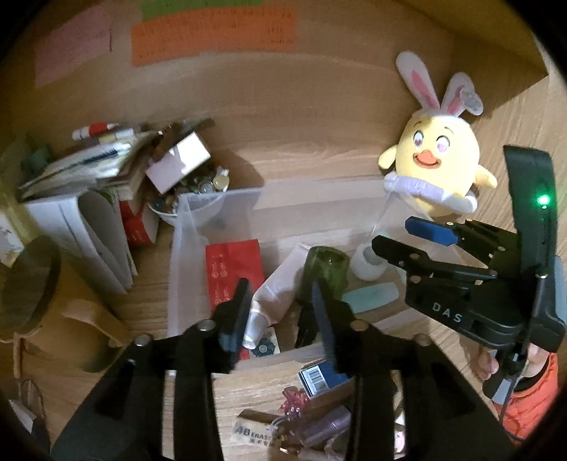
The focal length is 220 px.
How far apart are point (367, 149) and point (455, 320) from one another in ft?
1.114

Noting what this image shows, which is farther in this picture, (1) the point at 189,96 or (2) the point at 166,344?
(1) the point at 189,96

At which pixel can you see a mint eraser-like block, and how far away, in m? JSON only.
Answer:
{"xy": [369, 296], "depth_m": 0.205}

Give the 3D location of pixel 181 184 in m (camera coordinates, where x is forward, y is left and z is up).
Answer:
(0.231, 0.118, 0.052)

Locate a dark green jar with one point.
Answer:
(324, 273)

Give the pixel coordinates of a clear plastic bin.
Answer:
(177, 255)

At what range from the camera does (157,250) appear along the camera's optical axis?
0.800 feet

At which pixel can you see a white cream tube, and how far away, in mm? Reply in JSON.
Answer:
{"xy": [280, 287], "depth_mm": 189}

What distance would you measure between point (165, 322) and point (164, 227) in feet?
0.457

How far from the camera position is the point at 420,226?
0.594ft

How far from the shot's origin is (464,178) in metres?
0.236

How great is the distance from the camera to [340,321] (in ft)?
0.263

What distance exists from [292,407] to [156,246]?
24.0 cm

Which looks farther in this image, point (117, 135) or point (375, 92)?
point (375, 92)

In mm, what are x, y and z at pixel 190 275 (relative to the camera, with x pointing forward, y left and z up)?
(167, 77, -39)

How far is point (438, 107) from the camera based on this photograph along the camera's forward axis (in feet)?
0.828

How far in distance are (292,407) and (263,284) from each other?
11.5 centimetres

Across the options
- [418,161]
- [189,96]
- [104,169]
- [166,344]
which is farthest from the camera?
[418,161]

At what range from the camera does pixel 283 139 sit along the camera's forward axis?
30.6 cm

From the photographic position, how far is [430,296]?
0.328ft

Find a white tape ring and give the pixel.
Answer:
(369, 264)

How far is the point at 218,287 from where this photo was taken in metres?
0.191

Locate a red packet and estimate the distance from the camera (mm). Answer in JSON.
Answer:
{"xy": [234, 270], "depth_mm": 201}
